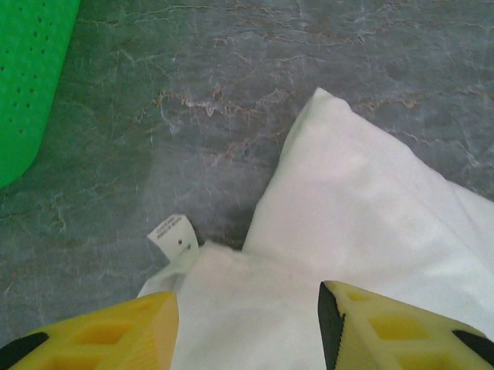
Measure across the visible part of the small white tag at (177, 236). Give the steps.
Real size ≈ 2.2 cm
Opposite edges: (161, 249), (191, 226)
Size in pixels = √((191 − 161)² + (249 − 226)²) = 38 px
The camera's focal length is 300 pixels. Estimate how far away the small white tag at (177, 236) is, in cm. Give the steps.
Distance from the camera = focal length × real size ÷ size in pixels = 300 × 2.2 ÷ 38 = 17.4 cm
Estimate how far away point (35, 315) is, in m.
0.17
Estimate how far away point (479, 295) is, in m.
0.14
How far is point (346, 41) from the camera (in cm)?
19.5
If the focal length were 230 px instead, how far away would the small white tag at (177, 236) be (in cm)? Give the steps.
Distance from the camera = focal length × real size ÷ size in pixels = 230 × 2.2 ÷ 38 = 13.3 cm
